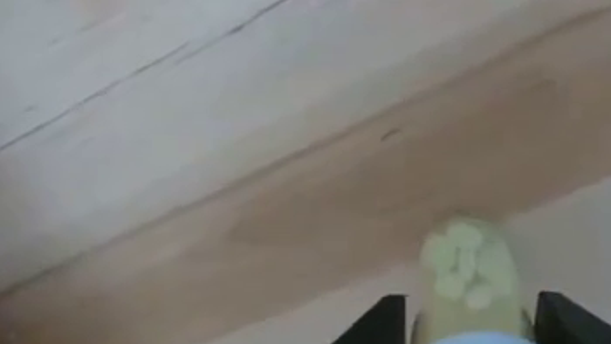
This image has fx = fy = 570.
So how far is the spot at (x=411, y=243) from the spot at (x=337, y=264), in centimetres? 2.0 centimeters
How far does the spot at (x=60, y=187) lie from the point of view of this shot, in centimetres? 14.6 centimeters
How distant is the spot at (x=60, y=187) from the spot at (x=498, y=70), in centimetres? 10.8 centimeters
